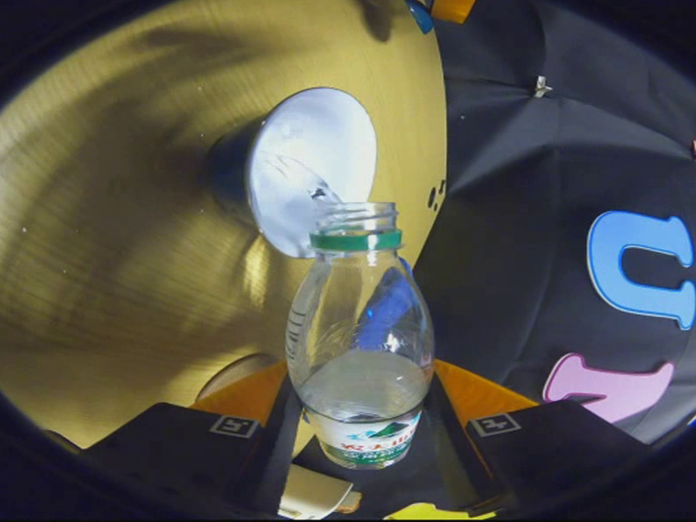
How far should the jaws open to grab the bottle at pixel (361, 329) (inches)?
2.3 in.

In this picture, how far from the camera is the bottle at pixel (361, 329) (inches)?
3.9 in.

